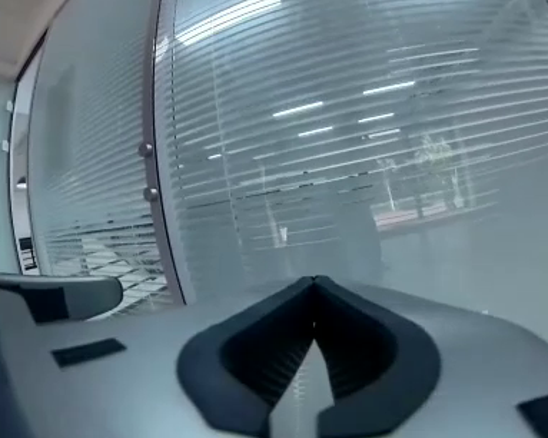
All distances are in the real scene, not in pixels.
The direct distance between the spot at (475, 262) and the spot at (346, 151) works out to 12.2 inches.
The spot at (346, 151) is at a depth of 12.8 inches.
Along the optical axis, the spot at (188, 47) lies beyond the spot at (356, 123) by 3.1 inches.
